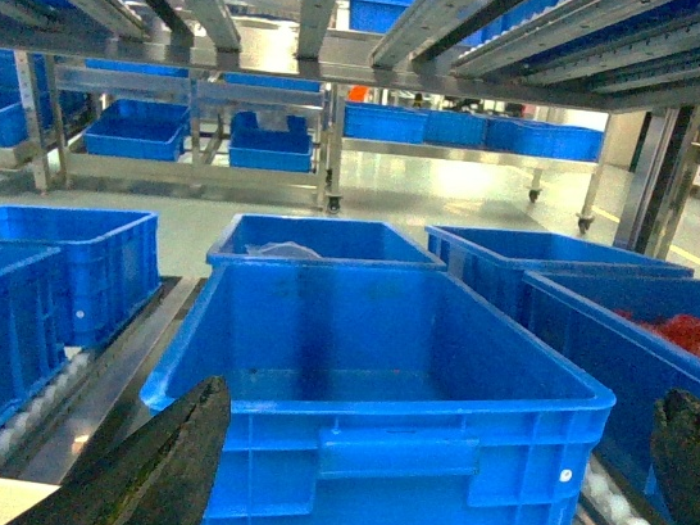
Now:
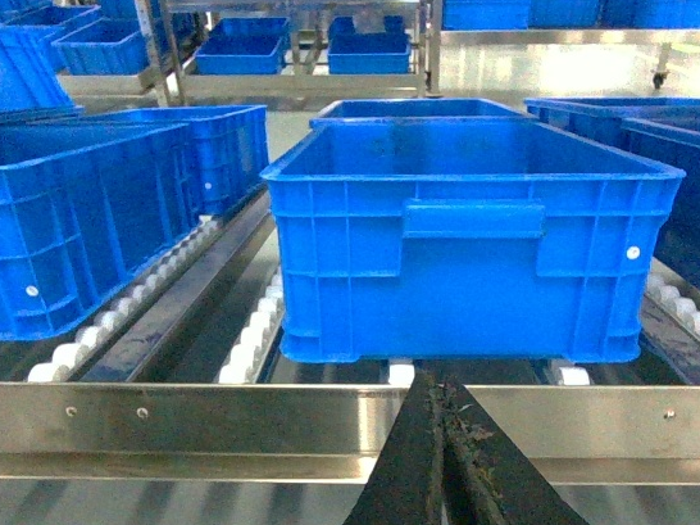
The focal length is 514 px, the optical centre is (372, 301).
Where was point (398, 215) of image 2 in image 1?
[312, 448]
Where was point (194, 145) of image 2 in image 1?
[66, 270]
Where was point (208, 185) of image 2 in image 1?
[80, 314]
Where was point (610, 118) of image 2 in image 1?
[512, 270]
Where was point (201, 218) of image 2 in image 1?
[68, 353]
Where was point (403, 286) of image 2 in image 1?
[314, 524]
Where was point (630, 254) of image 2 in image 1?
[562, 478]
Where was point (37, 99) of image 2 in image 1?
out of view
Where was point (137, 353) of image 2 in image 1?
out of view
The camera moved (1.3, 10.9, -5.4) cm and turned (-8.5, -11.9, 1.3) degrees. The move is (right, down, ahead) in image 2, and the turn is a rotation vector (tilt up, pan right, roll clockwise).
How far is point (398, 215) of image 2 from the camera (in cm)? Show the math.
Match in image 1: (312, 448)
Lens distortion: small
Corrected for the turn = (312, 448) rotated by (8.5, 11.9, -1.3) degrees = (422, 368)
Disparity in y = 368 - 215 = 153 px
Pixels from centre = 368 - 301 = 67 px
Depth = (focal length * move down - pixels from centre * move ahead) / disparity = (514 * 10.9 - 67 * (-5.4)) / 153 = (5602.6 - (-361.8)) / 153 = 5964.4 / 153 = 39.0 cm
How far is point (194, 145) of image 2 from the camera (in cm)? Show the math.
Match in image 1: (66, 270)
Lens distortion: small
Corrected for the turn = (66, 270) rotated by (8.5, 11.9, -1.3) degrees = (191, 204)
Disparity in y = 204 - 145 = 59 px
Pixels from centre = 204 - 301 = -97 px
Depth = (focal length * move down - pixels from centre * move ahead) / disparity = (514 * 10.9 - (-97) * (-5.4)) / 59 = (5602.6 - 523.8) / 59 = 5078.8 / 59 = 86.1 cm
